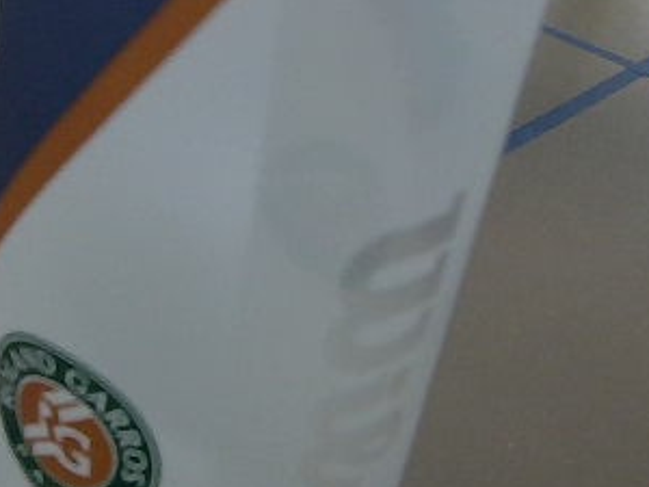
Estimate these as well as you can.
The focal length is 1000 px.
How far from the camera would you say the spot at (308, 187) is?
I'd say 4.3 in.
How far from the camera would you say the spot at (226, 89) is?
I'd say 4.0 in.
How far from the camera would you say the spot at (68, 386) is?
I'd say 5.0 in.
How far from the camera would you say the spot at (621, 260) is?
I'd say 16.3 in.
